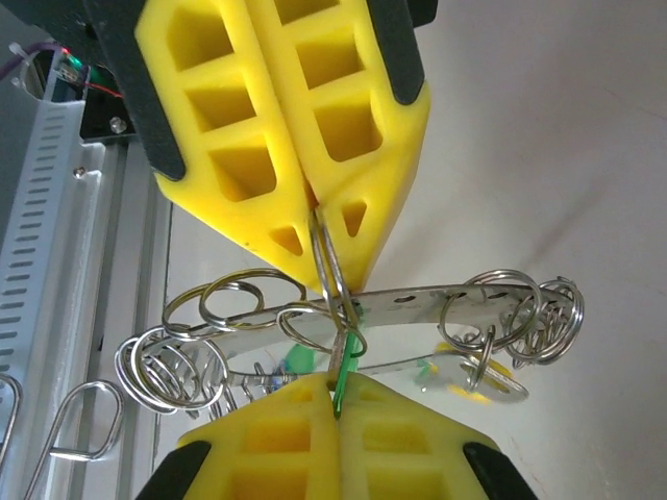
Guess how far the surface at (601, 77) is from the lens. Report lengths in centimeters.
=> 35.4 cm.
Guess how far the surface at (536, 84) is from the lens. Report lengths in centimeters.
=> 35.4 cm.
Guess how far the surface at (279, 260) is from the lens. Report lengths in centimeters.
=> 7.9 cm.
